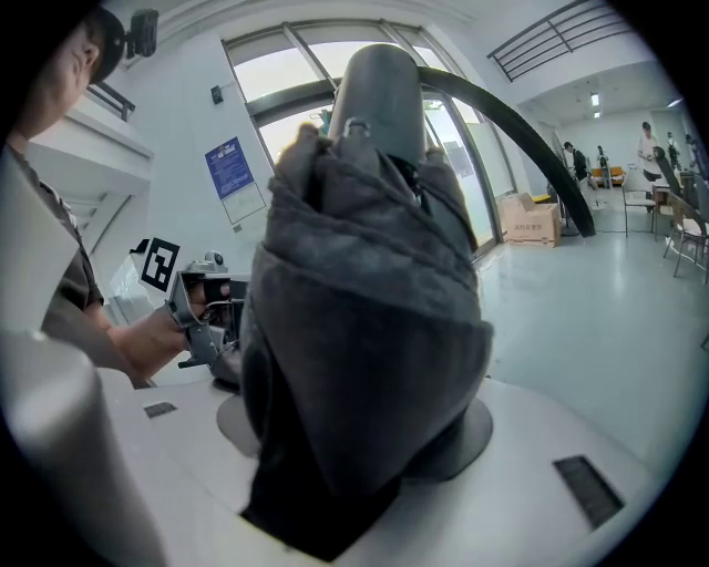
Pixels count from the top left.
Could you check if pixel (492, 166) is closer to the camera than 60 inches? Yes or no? No
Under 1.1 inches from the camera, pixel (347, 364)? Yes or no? No
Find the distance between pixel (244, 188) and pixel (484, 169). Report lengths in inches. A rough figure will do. ~123 inches
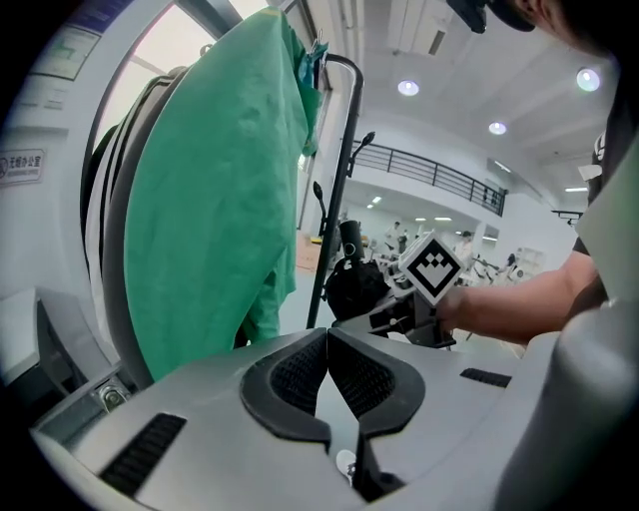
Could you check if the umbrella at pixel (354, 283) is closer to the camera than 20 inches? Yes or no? Yes
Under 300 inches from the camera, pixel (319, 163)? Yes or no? Yes
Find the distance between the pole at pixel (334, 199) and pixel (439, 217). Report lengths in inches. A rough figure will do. ~214 inches
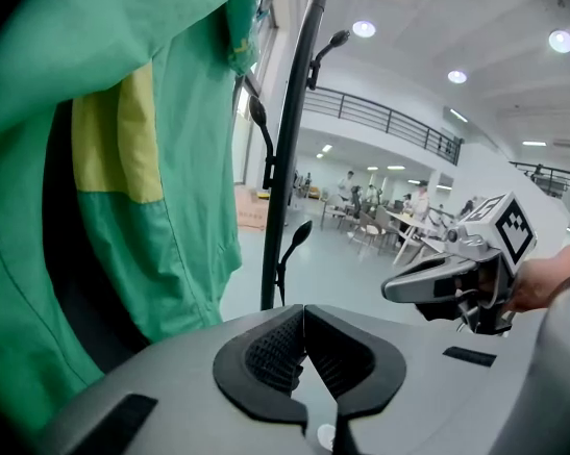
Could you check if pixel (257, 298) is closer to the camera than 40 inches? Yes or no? No
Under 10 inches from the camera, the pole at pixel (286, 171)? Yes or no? Yes
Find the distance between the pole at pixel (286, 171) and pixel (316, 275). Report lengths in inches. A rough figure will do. ~70 inches
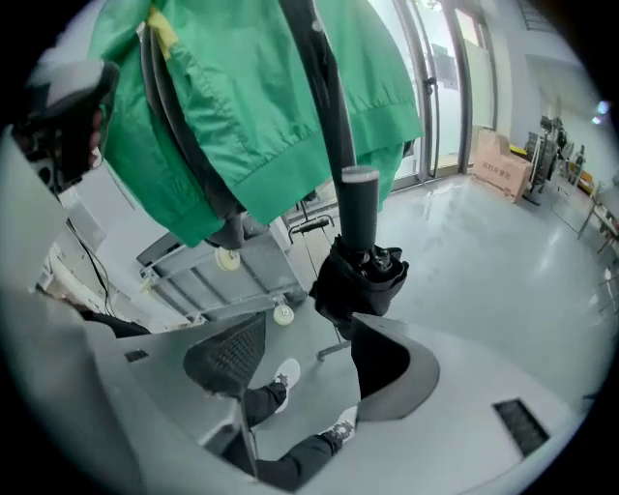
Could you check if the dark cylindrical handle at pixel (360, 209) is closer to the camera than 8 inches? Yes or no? Yes
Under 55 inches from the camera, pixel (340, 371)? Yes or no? Yes
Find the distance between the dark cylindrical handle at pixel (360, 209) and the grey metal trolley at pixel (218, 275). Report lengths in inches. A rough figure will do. ~32 inches
